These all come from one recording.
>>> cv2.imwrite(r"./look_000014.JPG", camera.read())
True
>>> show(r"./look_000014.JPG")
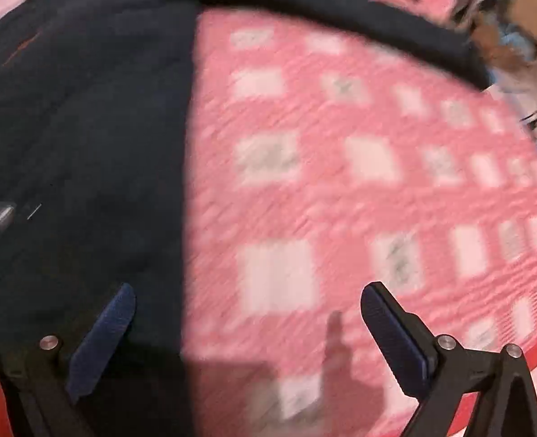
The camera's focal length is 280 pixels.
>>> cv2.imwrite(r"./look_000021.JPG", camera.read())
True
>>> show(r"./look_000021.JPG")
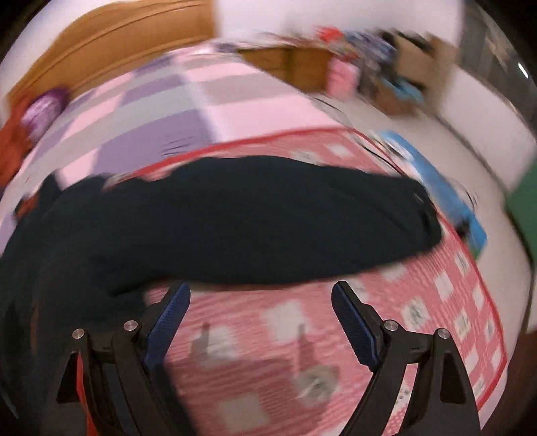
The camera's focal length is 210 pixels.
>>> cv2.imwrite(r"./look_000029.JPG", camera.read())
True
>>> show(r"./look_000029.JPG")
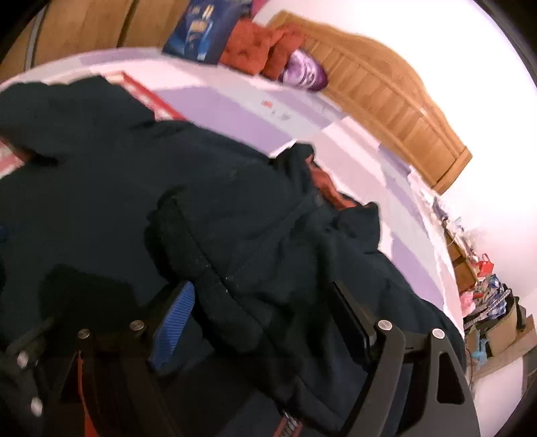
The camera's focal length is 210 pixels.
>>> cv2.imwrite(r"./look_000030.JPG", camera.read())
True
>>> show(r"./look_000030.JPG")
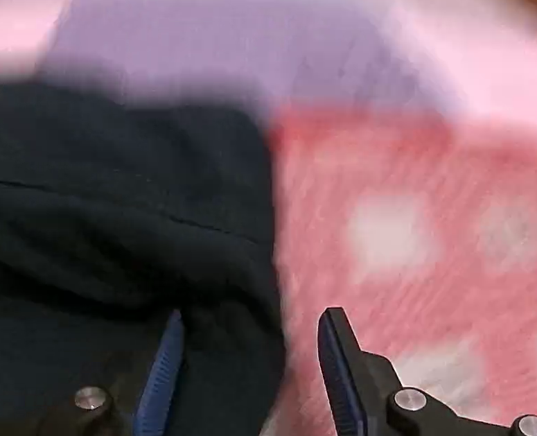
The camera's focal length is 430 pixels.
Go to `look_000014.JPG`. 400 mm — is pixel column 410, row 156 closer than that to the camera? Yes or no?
Yes

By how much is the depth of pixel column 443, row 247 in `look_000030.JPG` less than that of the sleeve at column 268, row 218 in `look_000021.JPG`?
55 mm

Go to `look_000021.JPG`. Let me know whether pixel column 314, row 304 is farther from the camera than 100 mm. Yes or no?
Yes

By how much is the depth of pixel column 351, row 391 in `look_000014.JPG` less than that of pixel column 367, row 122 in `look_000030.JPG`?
103 mm

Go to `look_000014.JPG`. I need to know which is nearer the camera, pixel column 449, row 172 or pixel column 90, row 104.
Pixel column 90, row 104

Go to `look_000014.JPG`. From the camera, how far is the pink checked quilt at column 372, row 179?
Roughly 208 mm

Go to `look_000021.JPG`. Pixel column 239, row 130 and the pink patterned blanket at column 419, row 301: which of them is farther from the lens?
Pixel column 239, row 130

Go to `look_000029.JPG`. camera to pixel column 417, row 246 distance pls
Roughly 502 mm

